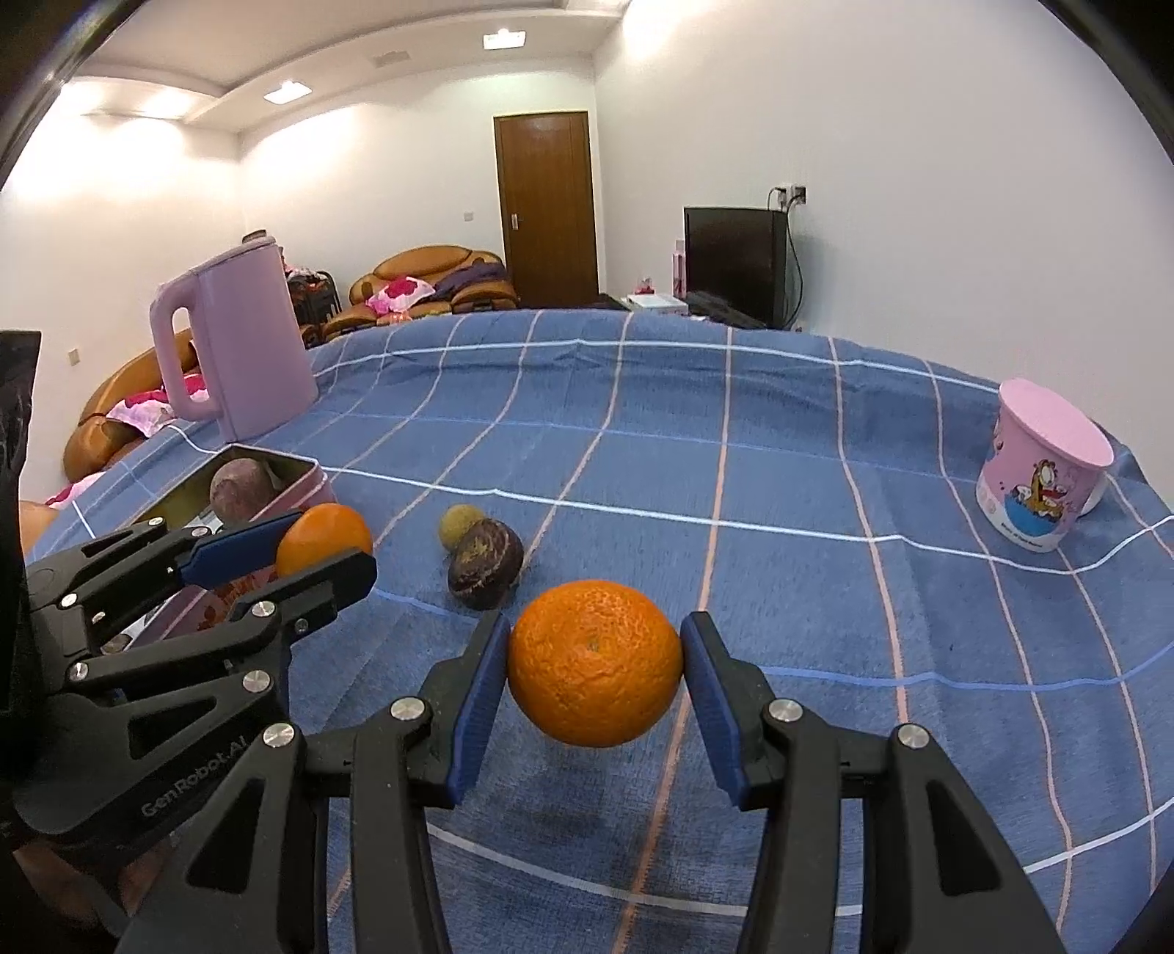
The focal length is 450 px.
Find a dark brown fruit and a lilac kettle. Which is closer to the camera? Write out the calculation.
Dark brown fruit: pixel (486, 558), depth ≈ 19.0 cm
Lilac kettle: pixel (254, 362), depth ≈ 36.8 cm
Comparison: 19.0 < 36.8
Answer: dark brown fruit
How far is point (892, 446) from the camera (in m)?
0.28
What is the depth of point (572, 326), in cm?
37.7
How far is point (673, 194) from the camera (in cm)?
214.2
